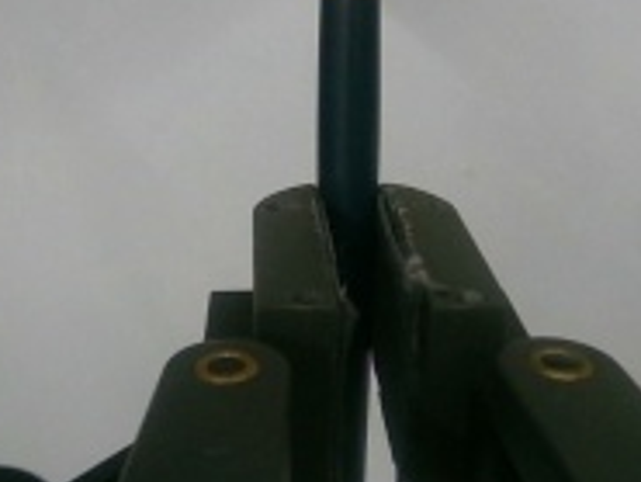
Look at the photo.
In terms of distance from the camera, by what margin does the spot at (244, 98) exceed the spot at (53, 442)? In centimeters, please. 4.2 cm
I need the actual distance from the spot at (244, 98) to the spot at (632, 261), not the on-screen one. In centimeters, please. 12.4 cm
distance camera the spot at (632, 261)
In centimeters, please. 21.0 cm
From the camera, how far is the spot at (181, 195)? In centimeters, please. 22.5 cm
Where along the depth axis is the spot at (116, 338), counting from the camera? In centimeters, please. 20.8 cm
